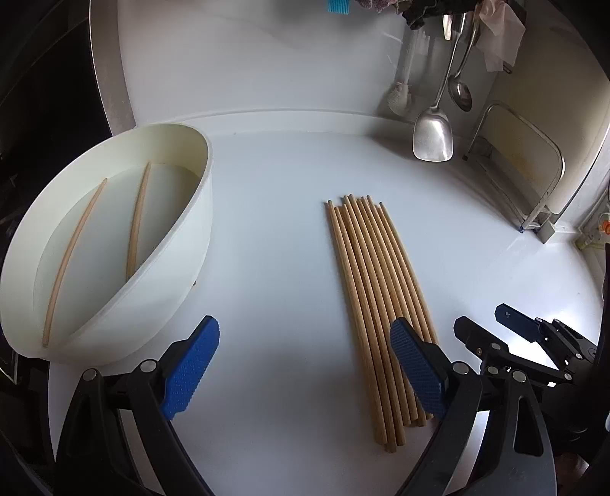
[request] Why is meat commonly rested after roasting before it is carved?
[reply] Resting allows the meat to retain more of its juices when it is carved.
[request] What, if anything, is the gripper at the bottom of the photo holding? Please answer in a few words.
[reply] Nothing visible
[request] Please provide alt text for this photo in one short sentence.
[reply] A robotic gripper faces a white counter with a bundle of wooden sticks and a white basin containing two more.
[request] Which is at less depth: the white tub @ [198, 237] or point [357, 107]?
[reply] That's the white tub @ [198, 237].
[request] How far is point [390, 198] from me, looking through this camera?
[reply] Depth: 0.279m.
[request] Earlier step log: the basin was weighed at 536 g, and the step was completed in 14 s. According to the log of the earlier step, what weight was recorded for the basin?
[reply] The recorded weight of the basin was 536 g.
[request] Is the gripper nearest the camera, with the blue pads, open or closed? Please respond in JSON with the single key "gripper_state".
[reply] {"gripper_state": "open"}
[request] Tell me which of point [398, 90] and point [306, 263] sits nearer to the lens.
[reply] Point [306, 263] is closer to the camera.
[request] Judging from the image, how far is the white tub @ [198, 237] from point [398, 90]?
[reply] Close to 0.395m.
